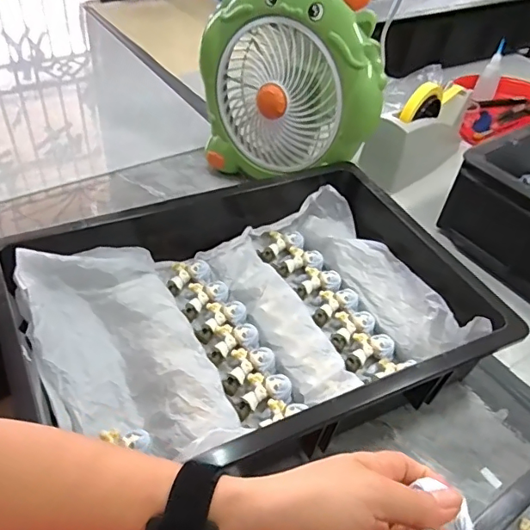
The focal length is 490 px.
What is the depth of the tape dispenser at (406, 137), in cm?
75.4
